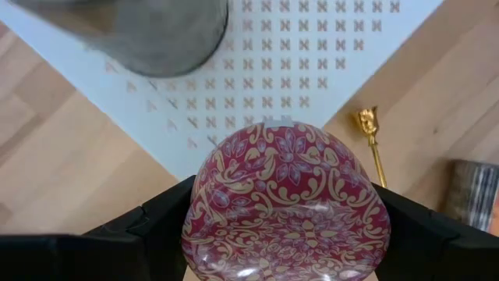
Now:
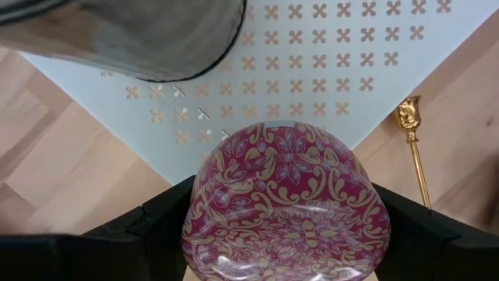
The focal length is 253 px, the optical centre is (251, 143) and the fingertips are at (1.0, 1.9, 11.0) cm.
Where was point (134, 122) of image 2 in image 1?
[131, 111]
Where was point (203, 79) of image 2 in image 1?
[192, 76]
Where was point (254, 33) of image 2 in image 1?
[234, 41]
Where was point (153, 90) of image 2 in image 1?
[149, 85]
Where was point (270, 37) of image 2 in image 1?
[246, 44]
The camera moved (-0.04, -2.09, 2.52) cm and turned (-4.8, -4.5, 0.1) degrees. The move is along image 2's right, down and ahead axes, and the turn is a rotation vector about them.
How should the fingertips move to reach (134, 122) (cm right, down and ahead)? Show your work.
Same point in image 1: (131, 111)
Lens distortion: small
Without the rotation = (131, 111) rotated by (4.8, 4.5, -0.1) degrees = (153, 91)
Shift in y = 91 − 122 = -31 px
Pixels from centre = 91 − 143 = -52 px
Depth = (focal length × move down − pixels from centre × move ahead) / shift = (253 × (-2.09) − (-52) × 2.52) / (-31) = (-528.77 − (-131.04)) / (-31) = -397.73 / (-31) = 12.8 cm
Right of the camera = (x − centre x) × depth / focal length = (134 − 251) × 12.8 / 253 = -5.9 cm
Down from the camera = (y − centre y) × depth / focal length = (122 − 143) × 12.8 / 253 = -1.1 cm
Offset = (right, down, depth) − fingertips = (-5.9, -1.1, 12.8) − (1.0, 1.9, 11.0) = (-6.9, -3.0, 1.8) cm
Would closing now pinch that exact spot? no
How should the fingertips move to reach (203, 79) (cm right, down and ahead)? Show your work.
Same point in image 1: (192, 76)
Lens distortion: small
Without the rotation = (192, 76) rotated by (4.8, 4.5, -0.1) degrees = (211, 54)
Shift in y = 54 − 79 = -25 px
Pixels from centre = 54 − 143 = -89 px
Depth = (focal length × move down − pixels from centre × move ahead) / shift = (253 × (-2.09) − (-89) × 2.52) / (-25) = (-528.77 − (-224.28)) / (-25) = -304.49 / (-25) = 12.2 cm
Right of the camera = (x − centre x) × depth / focal length = (203 − 251) × 12.2 / 253 = -2.3 cm
Down from the camera = (y − centre y) × depth / focal length = (79 − 143) × 12.2 / 253 = -3.1 cm
Offset = (right, down, depth) − fingertips = (-2.3, -3.1, 12.2) − (1.0, 1.9, 11.0) = (-3.3, -5.0, 1.2) cm
Would closing now pinch that exact spot? no
